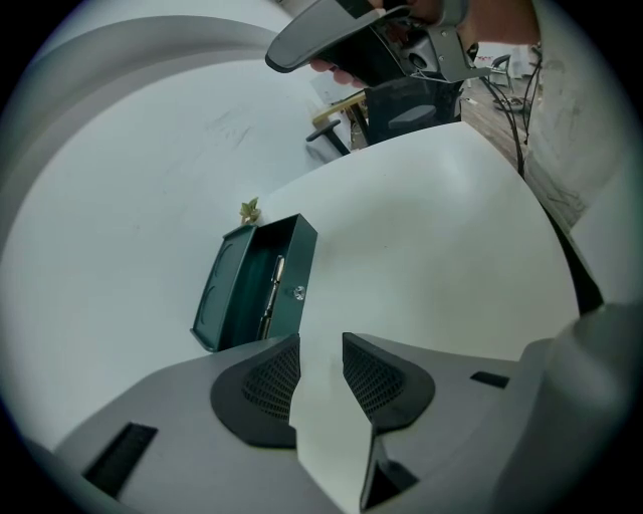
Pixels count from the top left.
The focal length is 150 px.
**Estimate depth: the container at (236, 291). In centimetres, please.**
24.6

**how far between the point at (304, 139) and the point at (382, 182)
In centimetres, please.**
84.3

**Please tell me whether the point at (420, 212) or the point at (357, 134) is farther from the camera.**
point at (357, 134)

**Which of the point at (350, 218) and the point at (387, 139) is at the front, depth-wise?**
point at (350, 218)

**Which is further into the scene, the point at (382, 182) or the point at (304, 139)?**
point at (304, 139)

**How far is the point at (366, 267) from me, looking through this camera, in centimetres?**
19.6

